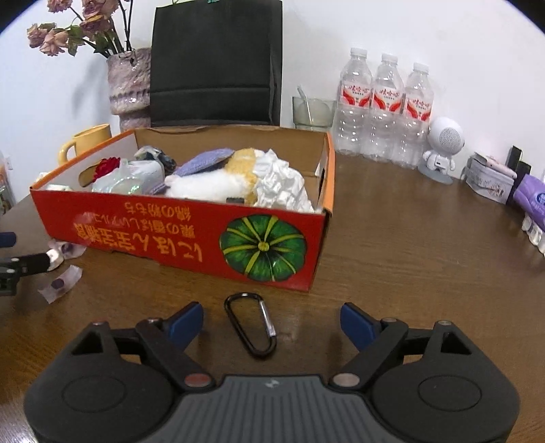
A grasp on the black carabiner requires a jaw opening of about 2.6 cm.
The range from the camera to the red flower is 28.7 cm.
The lilac cloth seen at (207,160) appears at a camera distance of 24.4 cm.
From the lens, the black carabiner is about 15.2 cm away.
